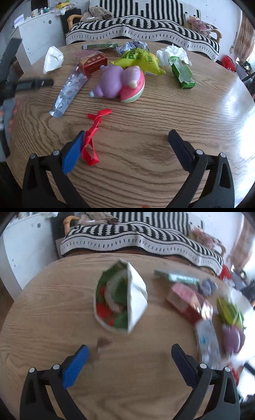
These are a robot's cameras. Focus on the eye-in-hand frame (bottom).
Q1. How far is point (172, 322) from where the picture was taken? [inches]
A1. 5.9

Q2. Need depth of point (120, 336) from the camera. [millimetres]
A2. 131

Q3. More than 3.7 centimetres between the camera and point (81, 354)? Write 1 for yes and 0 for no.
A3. 1

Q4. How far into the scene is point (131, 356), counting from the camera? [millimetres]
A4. 117

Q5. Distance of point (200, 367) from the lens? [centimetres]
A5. 5.8

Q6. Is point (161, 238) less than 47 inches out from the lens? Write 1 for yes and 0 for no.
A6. 1

